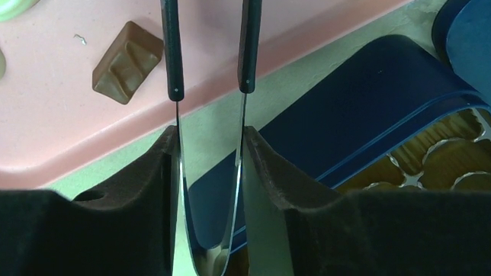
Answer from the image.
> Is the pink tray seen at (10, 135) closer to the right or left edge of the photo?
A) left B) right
A
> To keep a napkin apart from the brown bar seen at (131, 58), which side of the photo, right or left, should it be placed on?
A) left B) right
B
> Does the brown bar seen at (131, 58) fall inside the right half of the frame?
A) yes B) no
B
